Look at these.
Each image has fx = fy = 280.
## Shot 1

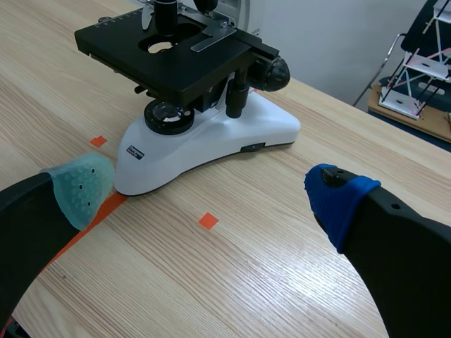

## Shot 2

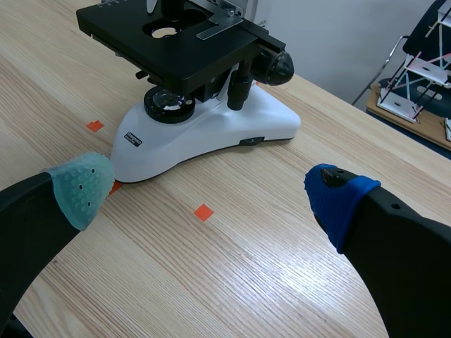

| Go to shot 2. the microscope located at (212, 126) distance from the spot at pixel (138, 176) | 11.7 cm |
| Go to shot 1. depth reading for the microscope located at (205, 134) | 37.5 cm |
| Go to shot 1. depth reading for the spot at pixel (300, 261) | 34.6 cm |
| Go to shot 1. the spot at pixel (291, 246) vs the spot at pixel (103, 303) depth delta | 6.9 cm |
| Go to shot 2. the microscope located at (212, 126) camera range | 37.7 cm |
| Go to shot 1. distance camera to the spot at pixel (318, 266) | 34.4 cm |
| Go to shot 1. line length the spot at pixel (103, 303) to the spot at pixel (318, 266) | 25.1 cm |
